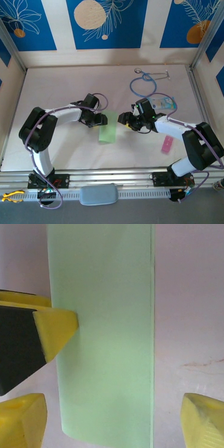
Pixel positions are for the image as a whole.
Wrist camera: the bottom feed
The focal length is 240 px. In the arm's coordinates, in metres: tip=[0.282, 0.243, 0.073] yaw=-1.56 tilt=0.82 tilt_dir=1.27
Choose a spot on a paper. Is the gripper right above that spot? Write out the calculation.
Paper: pixel (103, 327)
Going straight down, the gripper lands at: (190, 362)
Offset right in the picture ≈ -0.074 m
Offset up in the picture ≈ 0.007 m
Picture right, in the arm's axes = (cos(yaw), sin(yaw)) = (cos(-1.56), sin(-1.56)) = (0.011, -1.000)
Picture up, in the arm's axes = (-sin(yaw), cos(yaw)) = (1.000, 0.011)
Move = offset right × picture right + offset up × picture up = -0.074 × (0.011, -1.000) + 0.007 × (1.000, 0.011) = (0.006, 0.074) m
New position = tip + move = (0.282, 0.243) + (0.006, 0.074) = (0.288, 0.317) m
Distance to move = √(0.006² + 0.074²) = 0.074 m
Lined up (within 0.02 m)? 0.074 ≥ 0.02, so no
